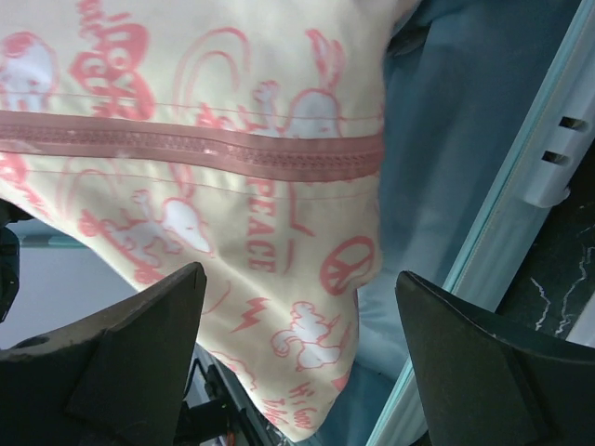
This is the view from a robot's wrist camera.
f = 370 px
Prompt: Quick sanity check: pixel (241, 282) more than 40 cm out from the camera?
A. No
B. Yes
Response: A

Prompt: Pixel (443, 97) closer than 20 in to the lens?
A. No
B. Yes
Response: B

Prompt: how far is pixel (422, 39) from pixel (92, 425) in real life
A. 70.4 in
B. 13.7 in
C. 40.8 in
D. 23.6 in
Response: B

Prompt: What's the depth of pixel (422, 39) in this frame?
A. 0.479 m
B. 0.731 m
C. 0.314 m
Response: C

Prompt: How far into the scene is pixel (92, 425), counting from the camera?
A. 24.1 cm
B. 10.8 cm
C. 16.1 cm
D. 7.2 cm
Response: D

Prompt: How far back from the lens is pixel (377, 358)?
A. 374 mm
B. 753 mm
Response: A

